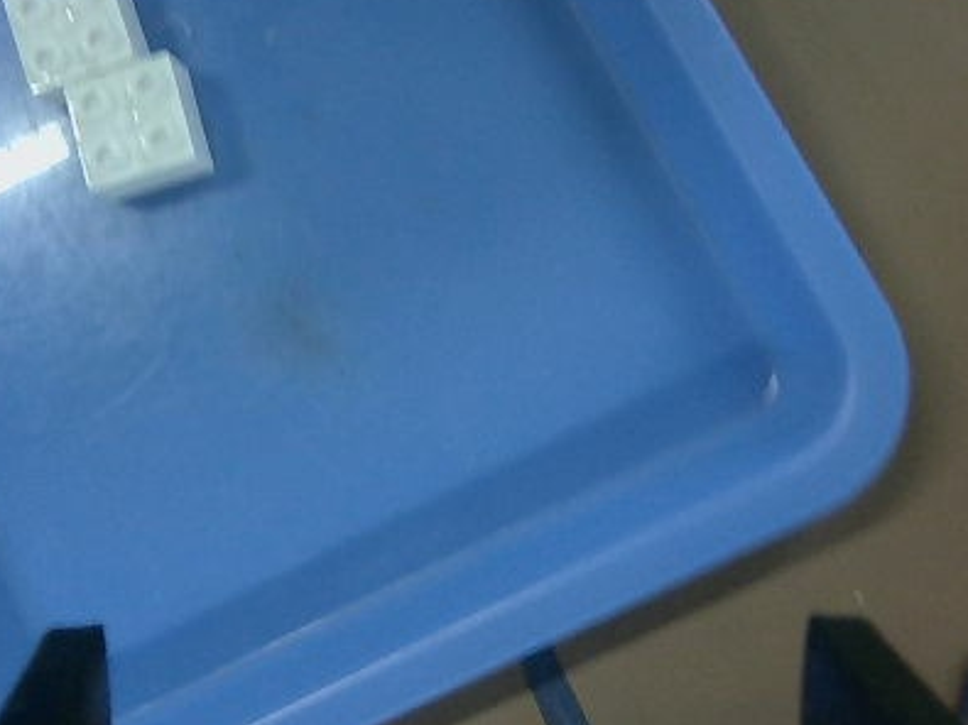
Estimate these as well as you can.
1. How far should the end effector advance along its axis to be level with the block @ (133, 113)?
~165 mm
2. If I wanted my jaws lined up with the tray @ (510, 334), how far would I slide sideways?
27 mm right
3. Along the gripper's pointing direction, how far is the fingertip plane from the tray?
~155 mm
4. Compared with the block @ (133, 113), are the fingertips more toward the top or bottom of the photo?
bottom
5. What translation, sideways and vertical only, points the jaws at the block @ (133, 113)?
77 mm left, 74 mm up
